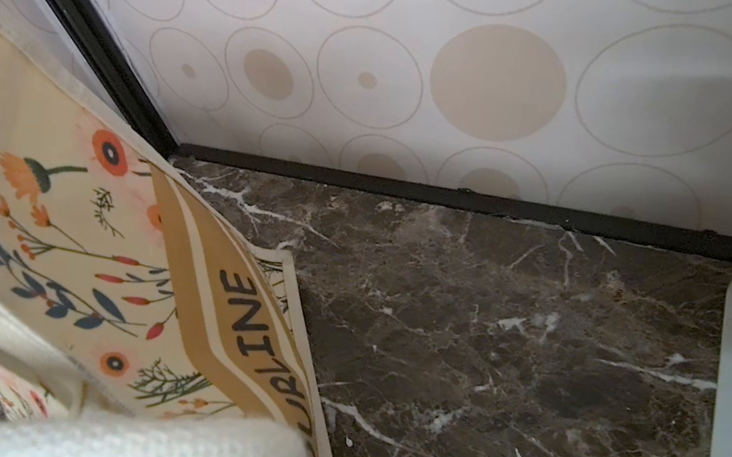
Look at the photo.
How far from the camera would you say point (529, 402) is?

~36.2 centimeters

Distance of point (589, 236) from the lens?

~43.1 centimeters

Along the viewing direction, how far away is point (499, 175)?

~48.2 centimeters

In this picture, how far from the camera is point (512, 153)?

~45.8 centimeters

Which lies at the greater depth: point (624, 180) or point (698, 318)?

point (624, 180)

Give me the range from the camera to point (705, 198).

~42.3 centimeters

